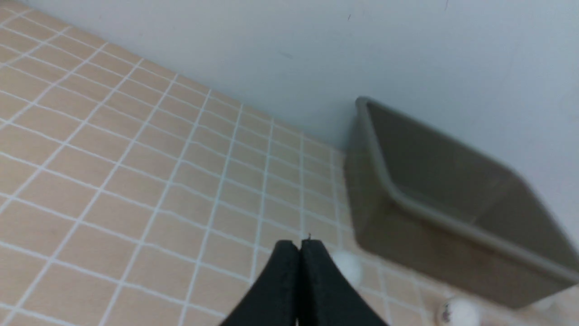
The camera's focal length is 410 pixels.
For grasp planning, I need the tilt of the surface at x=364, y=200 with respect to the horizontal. 74 degrees.
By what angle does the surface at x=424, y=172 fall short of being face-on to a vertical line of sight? 83 degrees.
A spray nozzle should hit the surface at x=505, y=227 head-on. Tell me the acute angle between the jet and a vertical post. 79 degrees.
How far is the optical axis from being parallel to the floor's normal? 61 degrees.
